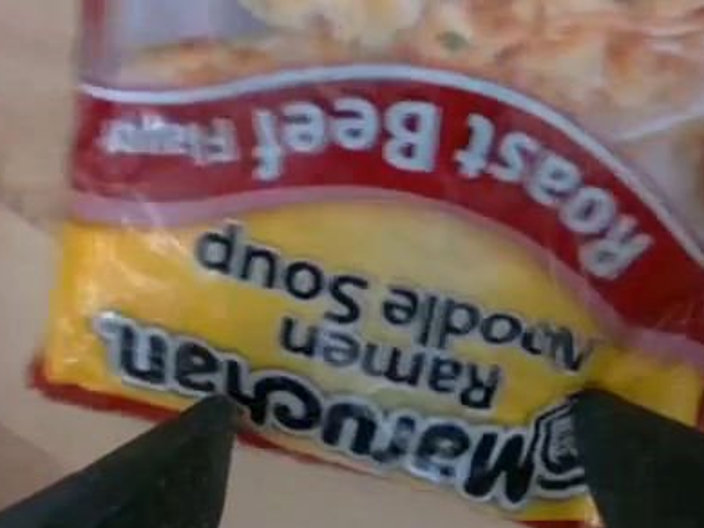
Q1. In the gripper's frame of reference, is the Roast Beef Maruchan packet @ (442, 272) up or down from the jaws' axis, and how much (millimeters)?
A1. 30 millimetres up

Q2. How far is the Roast Beef Maruchan packet @ (442, 272) displaced sideways from the gripper fingers (millimeters)?
A2. 4 millimetres right

